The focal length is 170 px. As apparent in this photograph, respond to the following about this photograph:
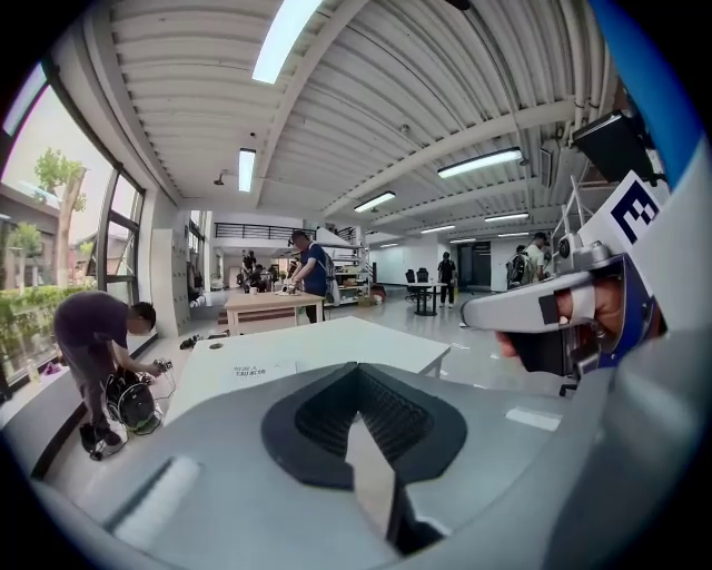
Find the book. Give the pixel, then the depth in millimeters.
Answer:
(250, 369), 392 millimeters

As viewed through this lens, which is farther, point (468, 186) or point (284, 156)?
point (468, 186)

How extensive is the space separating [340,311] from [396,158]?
365.7 cm

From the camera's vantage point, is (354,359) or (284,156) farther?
(284,156)

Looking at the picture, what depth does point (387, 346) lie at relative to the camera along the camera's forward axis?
58.1cm

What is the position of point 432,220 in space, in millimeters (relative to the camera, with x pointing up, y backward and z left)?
(2042, -5124, -2587)

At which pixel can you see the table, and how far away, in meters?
[345,341], 0.644 meters

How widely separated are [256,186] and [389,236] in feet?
13.457

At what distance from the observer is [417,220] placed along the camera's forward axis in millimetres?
5104

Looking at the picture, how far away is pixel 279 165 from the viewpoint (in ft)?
7.866

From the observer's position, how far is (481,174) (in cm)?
238.9

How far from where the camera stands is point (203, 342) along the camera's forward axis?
20.49 inches

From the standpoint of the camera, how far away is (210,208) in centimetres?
308.6

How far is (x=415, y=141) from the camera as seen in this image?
6.197ft

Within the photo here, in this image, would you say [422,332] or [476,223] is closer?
[422,332]

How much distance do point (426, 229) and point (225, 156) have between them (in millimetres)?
5418

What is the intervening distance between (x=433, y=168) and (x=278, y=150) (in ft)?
8.533

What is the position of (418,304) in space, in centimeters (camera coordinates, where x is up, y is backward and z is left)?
(-58.2, -418.7, -167.3)

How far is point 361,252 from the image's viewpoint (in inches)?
207.06
